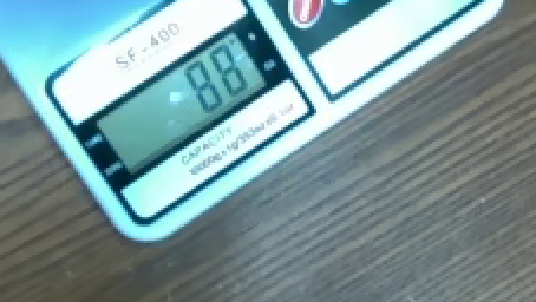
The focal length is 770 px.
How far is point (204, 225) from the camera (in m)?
0.262
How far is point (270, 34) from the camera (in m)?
0.245
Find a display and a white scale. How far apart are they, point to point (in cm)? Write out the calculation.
Display: at (213, 81), depth ≈ 24.6 cm
White scale: at (204, 24), depth ≈ 24.2 cm
Gap across the image ≈ 1.8 cm
Depth gap = 24.6 - 24.2 = 0.4 cm
Straight-line distance = √(gap across the image² + depth gap²) = √(1.8² + 0.4²) = 1.8 cm
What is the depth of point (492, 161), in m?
0.269
